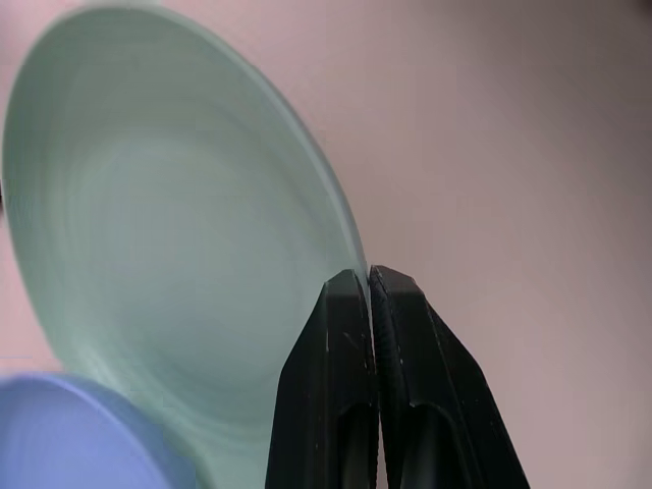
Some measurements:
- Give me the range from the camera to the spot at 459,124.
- 0.167 metres, roughly.
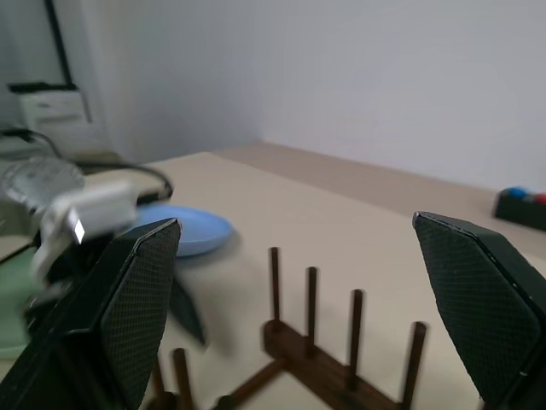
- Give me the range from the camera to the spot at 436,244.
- 0.090 metres, roughly.
